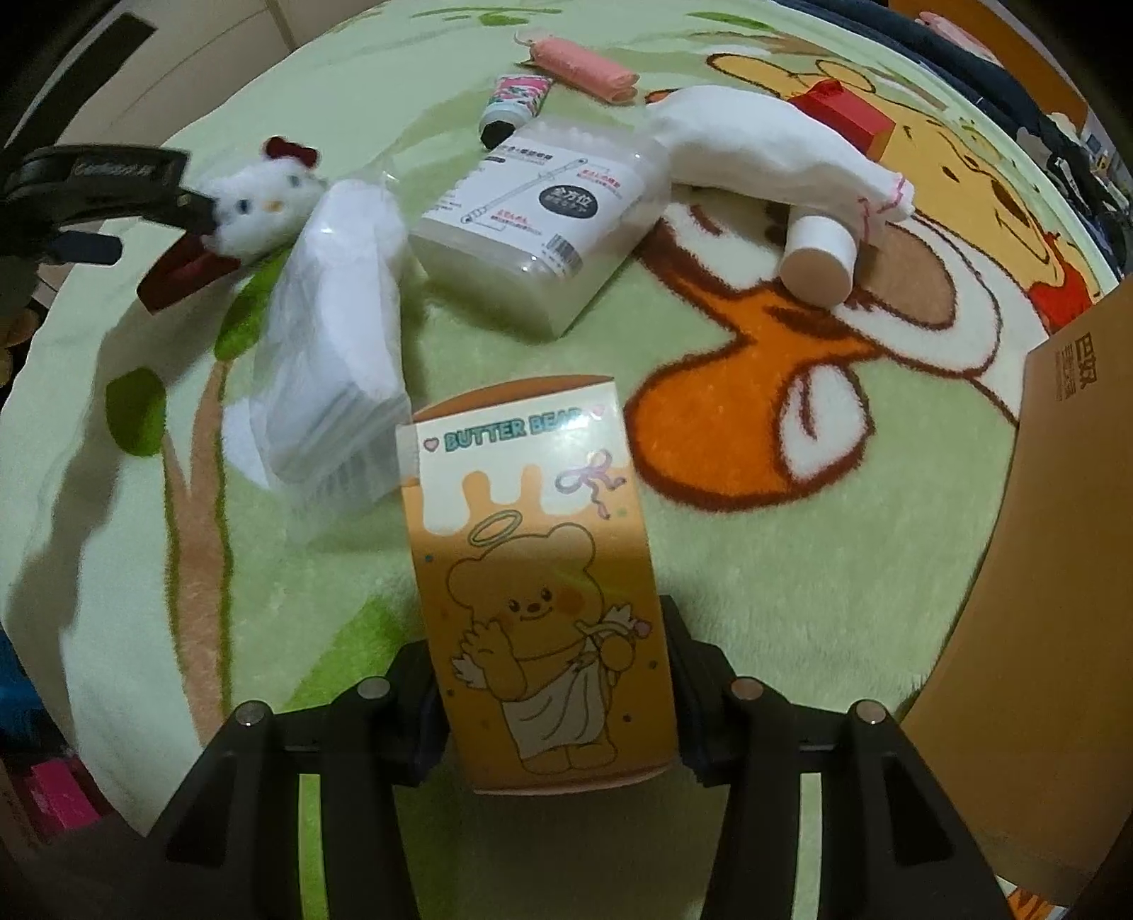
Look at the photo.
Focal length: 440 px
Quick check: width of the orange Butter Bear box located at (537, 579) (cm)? 4.4 cm
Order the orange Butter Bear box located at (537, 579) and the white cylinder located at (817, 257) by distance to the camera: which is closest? The orange Butter Bear box
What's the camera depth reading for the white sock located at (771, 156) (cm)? 11.3 cm
